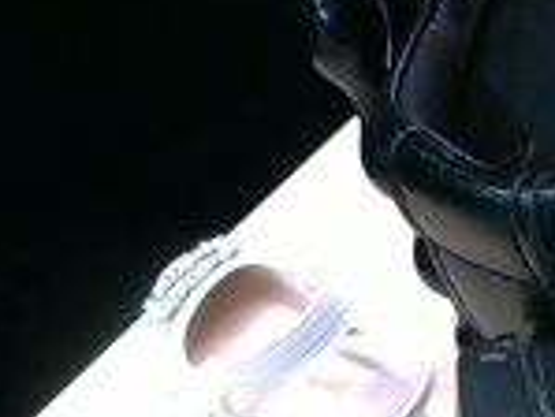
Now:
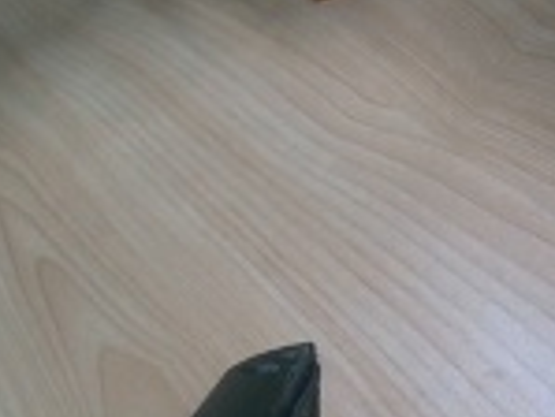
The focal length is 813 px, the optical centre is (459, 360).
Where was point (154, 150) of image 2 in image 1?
out of view
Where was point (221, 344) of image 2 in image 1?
out of view
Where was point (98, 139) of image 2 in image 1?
out of view
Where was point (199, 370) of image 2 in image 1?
out of view
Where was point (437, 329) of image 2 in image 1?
out of view
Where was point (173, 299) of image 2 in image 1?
out of view
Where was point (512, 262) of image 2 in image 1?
out of view
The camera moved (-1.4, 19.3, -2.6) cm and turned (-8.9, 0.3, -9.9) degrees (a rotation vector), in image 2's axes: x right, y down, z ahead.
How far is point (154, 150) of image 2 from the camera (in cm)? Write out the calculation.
Match in image 1: out of view, so can't triangulate
Estimated depth ≈ 31.2 cm
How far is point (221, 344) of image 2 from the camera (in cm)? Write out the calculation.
Match in image 1: out of view, so can't triangulate
Estimated depth ≈ 25.1 cm
